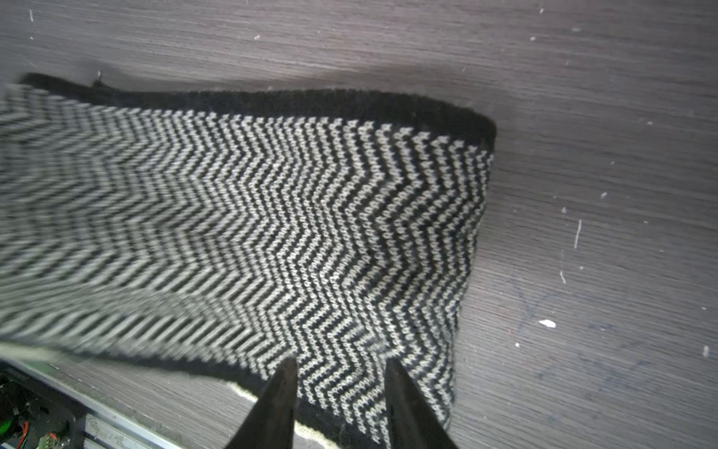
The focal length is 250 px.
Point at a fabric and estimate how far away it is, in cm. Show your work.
Position in the image: (225, 231)
Endpoints: (216, 376), (251, 93)
Size in the image = √((251 - 216)² + (376 - 93)²) = 285 px
True size ≈ 20.8 cm
Distance = focal length · true size / size in the image = 250 · 20.8 / 285 = 18.2 cm
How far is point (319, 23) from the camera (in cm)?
17.3
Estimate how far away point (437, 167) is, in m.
0.137
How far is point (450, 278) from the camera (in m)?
0.155
